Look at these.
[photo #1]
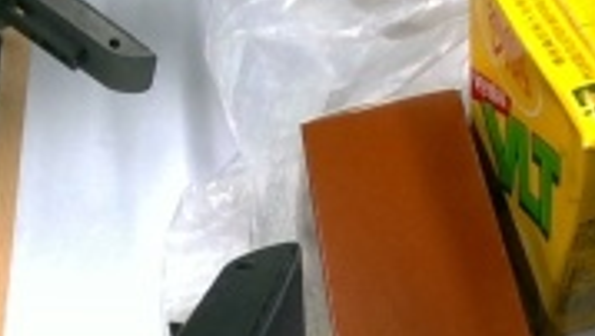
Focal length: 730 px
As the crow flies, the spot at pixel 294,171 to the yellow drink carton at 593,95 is 10.7 cm.
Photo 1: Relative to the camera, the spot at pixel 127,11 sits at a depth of 34.8 cm.
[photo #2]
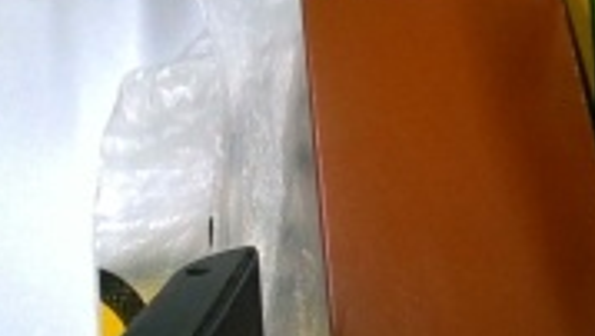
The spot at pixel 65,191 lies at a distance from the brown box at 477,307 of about 12.7 cm.
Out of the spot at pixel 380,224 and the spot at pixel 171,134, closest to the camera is the spot at pixel 380,224.
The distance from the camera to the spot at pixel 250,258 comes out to 9.5 cm.
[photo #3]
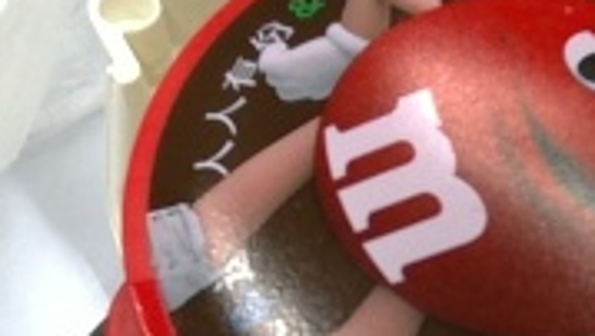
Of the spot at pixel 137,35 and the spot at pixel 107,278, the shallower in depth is the spot at pixel 137,35.
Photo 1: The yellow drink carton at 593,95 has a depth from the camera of 14.0 cm.
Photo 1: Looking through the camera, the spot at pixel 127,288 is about 26.5 cm away.
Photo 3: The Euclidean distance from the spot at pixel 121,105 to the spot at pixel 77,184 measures 8.2 cm.
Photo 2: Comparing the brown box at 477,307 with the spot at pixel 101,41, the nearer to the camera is the brown box at 477,307.
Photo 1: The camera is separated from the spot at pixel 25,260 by 28.1 cm.
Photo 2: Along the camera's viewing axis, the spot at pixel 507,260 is 10.7 cm out.
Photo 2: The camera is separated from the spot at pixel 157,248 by 17.5 cm.
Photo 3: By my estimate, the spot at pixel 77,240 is 26.6 cm from the camera.
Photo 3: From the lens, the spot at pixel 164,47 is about 22.5 cm away.
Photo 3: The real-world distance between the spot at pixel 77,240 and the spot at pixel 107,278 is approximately 1.8 cm.
